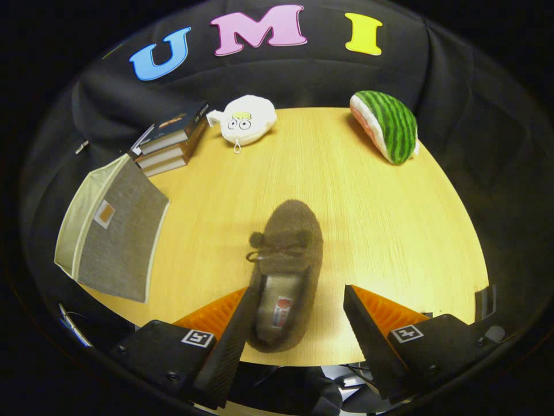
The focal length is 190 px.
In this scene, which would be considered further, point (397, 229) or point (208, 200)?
point (208, 200)

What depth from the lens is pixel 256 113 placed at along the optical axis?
445mm

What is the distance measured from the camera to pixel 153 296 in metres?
0.27

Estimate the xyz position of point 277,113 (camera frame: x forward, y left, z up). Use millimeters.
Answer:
(625, 10, 402)

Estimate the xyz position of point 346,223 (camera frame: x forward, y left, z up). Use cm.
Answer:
(30.2, -11.6, -2.9)

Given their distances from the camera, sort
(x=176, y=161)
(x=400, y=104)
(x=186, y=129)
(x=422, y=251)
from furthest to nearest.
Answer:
(x=176, y=161) → (x=186, y=129) → (x=400, y=104) → (x=422, y=251)

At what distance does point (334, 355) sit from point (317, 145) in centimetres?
50.2

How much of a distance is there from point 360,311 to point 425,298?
0.21 metres

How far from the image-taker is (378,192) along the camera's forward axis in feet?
1.08

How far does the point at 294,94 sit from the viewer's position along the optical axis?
25.94 inches

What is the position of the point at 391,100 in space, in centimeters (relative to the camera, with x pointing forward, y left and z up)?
(33.0, -26.8, 31.3)

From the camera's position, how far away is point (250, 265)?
287mm

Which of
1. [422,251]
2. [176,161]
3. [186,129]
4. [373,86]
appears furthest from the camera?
[373,86]

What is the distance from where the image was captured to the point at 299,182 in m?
0.38

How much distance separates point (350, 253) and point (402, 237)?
0.10m

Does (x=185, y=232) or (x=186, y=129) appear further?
(x=186, y=129)

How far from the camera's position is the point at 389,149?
347 mm

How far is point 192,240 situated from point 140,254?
11.9cm

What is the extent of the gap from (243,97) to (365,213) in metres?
0.49

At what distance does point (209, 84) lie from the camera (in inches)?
23.12

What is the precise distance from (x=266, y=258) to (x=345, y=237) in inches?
5.64

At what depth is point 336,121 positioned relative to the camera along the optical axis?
52.9 centimetres
